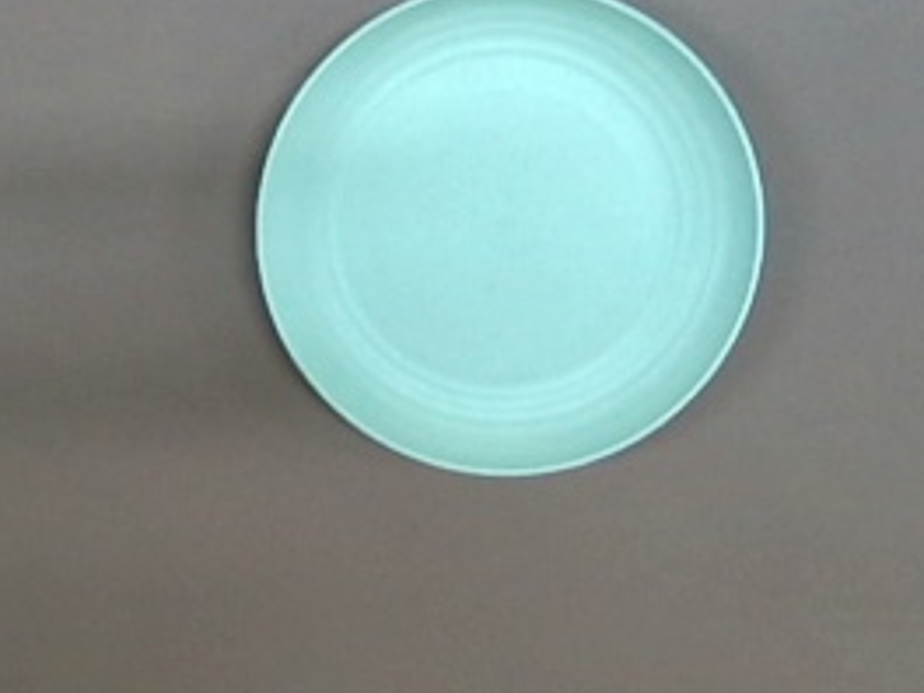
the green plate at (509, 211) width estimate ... 22.5 cm.
